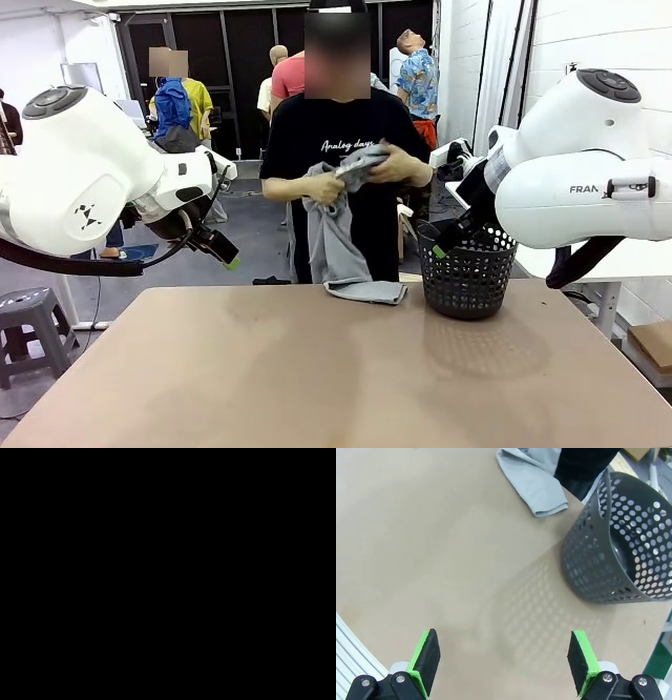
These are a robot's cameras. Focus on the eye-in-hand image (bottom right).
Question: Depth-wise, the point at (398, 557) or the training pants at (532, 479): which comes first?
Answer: the point at (398, 557)

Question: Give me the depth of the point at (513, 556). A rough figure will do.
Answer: about 49 centimetres

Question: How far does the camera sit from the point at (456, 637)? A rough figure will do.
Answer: about 42 centimetres

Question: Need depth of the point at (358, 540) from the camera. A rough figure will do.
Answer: about 43 centimetres

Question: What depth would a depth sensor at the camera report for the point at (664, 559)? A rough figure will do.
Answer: about 42 centimetres

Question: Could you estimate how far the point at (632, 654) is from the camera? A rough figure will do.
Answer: about 49 centimetres

